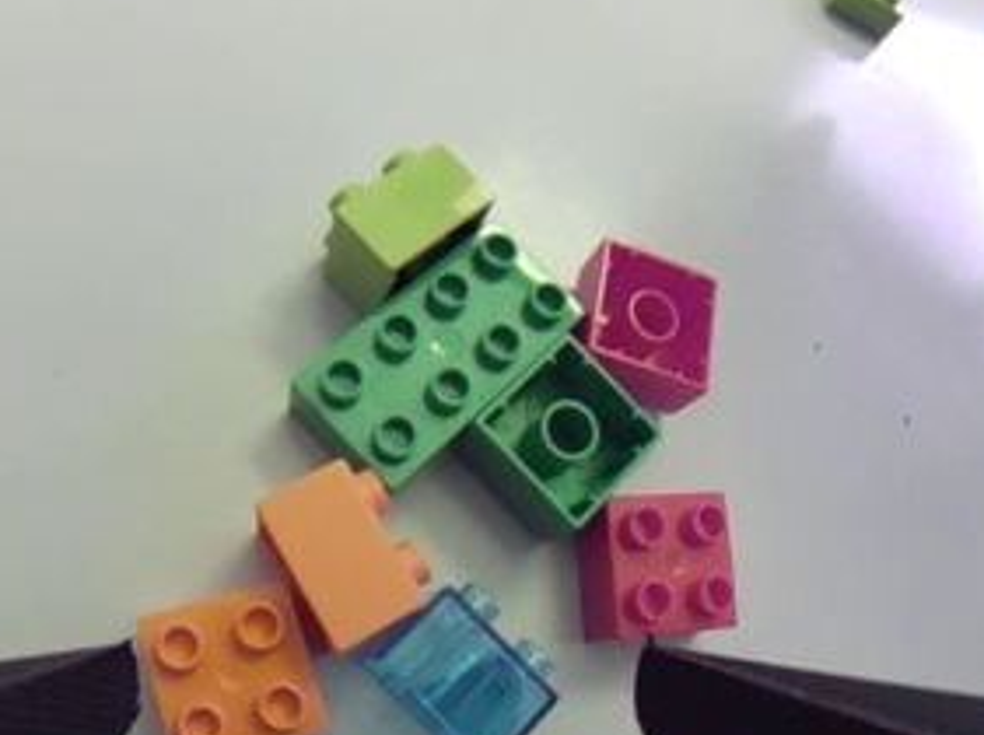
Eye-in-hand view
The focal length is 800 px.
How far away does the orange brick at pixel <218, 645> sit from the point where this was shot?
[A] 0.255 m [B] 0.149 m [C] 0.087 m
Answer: B
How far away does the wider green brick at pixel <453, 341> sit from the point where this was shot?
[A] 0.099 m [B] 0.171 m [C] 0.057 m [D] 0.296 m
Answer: B
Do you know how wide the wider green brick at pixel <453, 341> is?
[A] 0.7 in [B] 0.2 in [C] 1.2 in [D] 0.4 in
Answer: C
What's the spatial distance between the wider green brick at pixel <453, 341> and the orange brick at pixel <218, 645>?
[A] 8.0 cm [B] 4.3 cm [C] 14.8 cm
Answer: A
